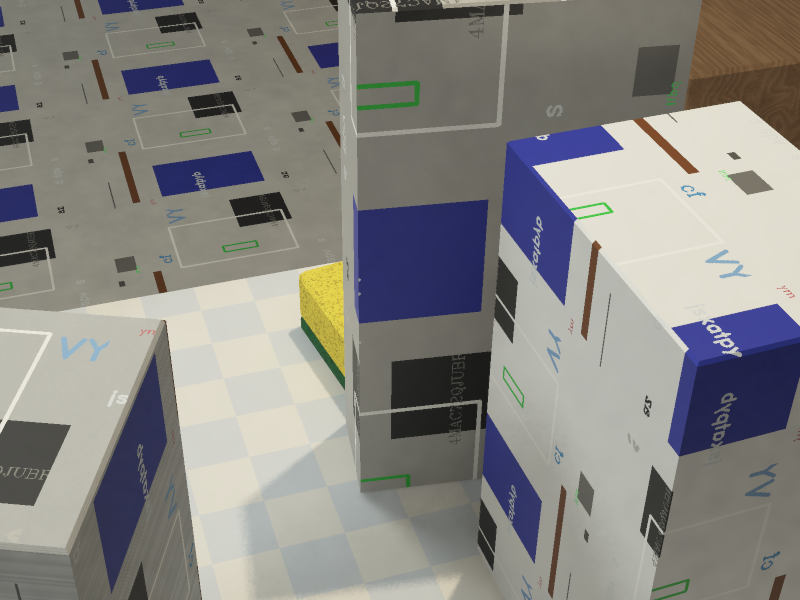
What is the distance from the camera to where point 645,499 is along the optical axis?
0.286m

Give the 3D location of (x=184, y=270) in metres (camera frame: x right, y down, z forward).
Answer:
(-0.337, -0.046, 1.940)

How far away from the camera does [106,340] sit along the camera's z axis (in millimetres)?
243

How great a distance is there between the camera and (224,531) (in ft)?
1.382

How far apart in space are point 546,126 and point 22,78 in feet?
7.437

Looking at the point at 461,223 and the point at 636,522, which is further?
the point at 461,223

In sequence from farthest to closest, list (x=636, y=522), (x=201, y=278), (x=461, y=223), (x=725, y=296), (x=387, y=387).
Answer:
1. (x=201, y=278)
2. (x=387, y=387)
3. (x=461, y=223)
4. (x=636, y=522)
5. (x=725, y=296)

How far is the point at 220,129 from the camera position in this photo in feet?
7.534

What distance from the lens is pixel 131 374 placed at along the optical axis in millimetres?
235

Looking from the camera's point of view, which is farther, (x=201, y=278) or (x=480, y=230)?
(x=201, y=278)

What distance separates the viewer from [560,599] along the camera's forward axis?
0.351 m

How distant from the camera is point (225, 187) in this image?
213.6 cm

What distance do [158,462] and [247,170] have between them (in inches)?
77.14

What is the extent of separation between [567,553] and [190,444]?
0.170 meters

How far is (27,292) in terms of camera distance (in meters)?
1.890

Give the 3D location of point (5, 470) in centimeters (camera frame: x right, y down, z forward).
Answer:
(-6.8, 2.9, 21.5)

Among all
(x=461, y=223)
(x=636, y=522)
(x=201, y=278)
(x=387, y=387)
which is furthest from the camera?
(x=201, y=278)

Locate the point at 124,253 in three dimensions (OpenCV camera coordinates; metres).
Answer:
(-0.438, -0.074, 1.975)

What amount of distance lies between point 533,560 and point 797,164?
0.449 ft

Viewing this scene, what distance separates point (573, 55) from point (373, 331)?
107 mm

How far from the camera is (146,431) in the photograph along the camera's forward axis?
241 mm

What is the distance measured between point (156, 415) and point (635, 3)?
0.588ft

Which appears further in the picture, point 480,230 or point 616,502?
point 480,230
